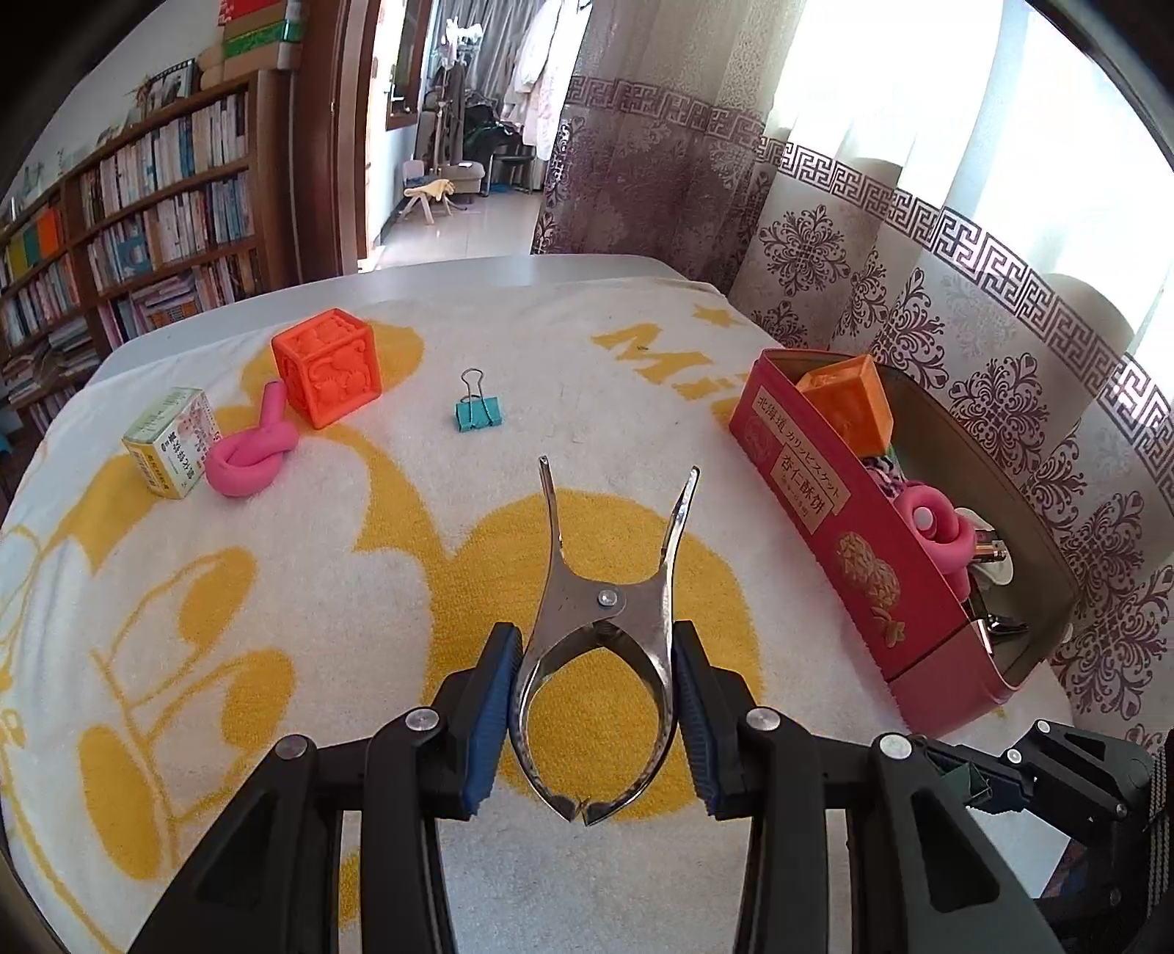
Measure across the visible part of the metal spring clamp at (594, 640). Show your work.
Actual size ≈ 3.5 cm
Edge pixels: (531, 635), (671, 648)
Size in pixels = √((671 − 531)² + (648 − 635)²) = 141 px
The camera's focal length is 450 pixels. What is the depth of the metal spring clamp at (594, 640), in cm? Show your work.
Distance from the camera = focal length × actual size ÷ size in pixels = 450 × 3.5 ÷ 141 = 11.2 cm
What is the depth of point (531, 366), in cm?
30.5
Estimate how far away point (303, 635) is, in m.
0.15
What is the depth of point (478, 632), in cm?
17.2
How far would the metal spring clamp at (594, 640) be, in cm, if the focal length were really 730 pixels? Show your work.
Distance from the camera = focal length × actual size ÷ size in pixels = 730 × 3.5 ÷ 141 = 18.1 cm
